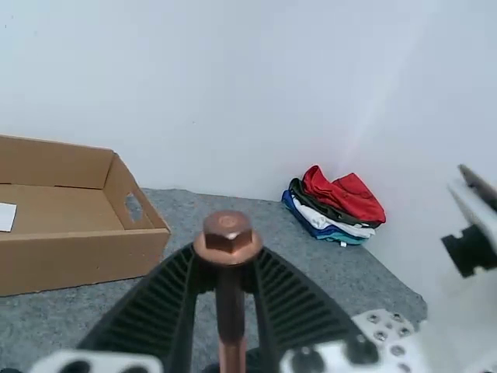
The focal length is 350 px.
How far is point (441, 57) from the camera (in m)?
0.672
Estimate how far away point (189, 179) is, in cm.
62.5
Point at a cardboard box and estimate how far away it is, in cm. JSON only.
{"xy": [74, 236], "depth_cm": 31.5}
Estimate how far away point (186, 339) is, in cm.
8.9
